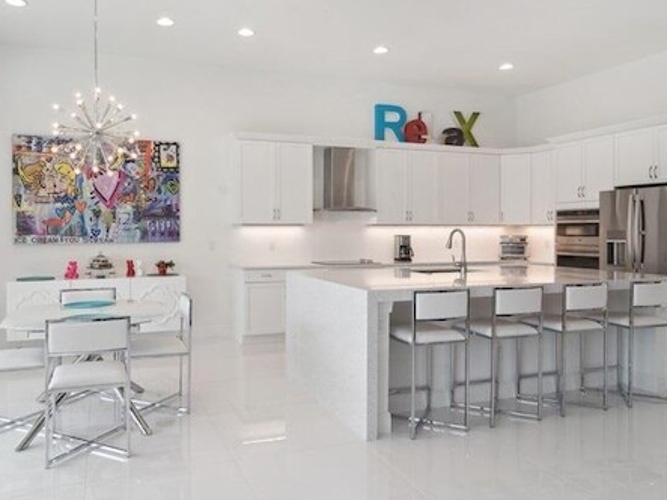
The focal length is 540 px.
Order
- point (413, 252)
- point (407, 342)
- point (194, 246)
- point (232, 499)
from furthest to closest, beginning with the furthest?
point (413, 252)
point (194, 246)
point (407, 342)
point (232, 499)

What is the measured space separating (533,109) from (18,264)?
23.4 feet

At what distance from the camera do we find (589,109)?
285 inches

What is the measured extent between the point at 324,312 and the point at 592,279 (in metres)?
2.03

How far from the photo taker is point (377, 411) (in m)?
3.57

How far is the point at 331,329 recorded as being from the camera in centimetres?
397

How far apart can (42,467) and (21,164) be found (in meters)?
3.84

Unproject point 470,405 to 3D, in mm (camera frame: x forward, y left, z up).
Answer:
(4233, -1027, -1177)

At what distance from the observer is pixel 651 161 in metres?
5.87

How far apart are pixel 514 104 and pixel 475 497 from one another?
680 centimetres

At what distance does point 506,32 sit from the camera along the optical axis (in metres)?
5.59

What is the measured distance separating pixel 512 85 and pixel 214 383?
5760 millimetres

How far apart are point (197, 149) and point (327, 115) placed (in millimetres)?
1812

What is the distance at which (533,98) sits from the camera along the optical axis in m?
8.04

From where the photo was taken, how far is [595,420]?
13.1ft

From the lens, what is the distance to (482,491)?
2.89 meters

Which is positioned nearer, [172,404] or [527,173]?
[172,404]

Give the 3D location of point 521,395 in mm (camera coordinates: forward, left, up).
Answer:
(4443, -1475, -1144)

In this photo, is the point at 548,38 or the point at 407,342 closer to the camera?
the point at 407,342

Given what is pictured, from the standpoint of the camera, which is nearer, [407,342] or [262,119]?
[407,342]

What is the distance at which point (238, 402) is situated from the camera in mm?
4235

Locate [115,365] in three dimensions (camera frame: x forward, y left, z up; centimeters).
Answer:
(346, 143, -75)

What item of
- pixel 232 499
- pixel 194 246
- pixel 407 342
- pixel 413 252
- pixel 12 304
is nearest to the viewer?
pixel 232 499
